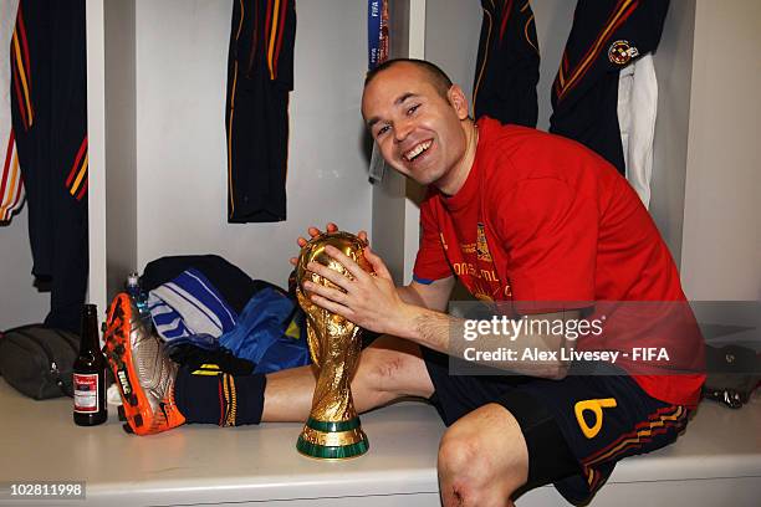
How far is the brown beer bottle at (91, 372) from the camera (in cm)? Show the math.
Opposite edges: (88, 304), (90, 426)
Physical size: about 27.5 cm
Size in pixels = sqrt((90 - 88)^2 + (426 - 304)^2) = 122 px
Focal length: about 780 px
Distance = focal length * physical size / size in pixels = 780 * 27.5 / 122 = 175.8 cm
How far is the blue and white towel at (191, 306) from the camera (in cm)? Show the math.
Opposite edges: (156, 333), (221, 295)
Physical size: about 20.2 cm
Size in pixels = sqrt((221 - 156)^2 + (333 - 295)^2) = 75 px
Distance = focal length * physical size / size in pixels = 780 * 20.2 / 75 = 210.1 cm
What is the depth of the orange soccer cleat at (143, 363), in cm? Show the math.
Opposite edges: (121, 291), (163, 432)
Physical size: about 31.4 cm
Size in pixels = sqrt((163 - 121)^2 + (432 - 291)^2) = 147 px
Distance = focal length * physical size / size in pixels = 780 * 31.4 / 147 = 166.6 cm
